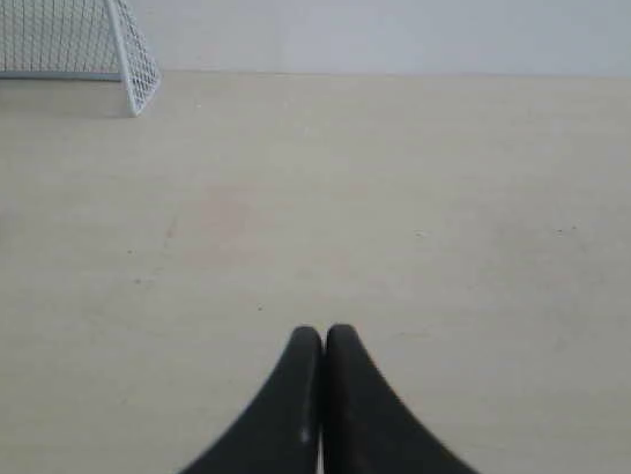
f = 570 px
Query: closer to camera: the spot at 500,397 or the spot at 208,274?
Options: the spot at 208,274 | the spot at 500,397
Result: the spot at 500,397
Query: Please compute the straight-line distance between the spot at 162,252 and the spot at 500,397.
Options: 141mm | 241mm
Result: 241mm
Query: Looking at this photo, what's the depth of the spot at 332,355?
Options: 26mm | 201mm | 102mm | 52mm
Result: 102mm
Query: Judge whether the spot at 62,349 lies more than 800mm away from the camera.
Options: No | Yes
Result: No
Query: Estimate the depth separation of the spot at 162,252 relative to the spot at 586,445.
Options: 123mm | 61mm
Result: 123mm
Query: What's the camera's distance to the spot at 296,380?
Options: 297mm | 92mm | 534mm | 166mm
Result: 92mm
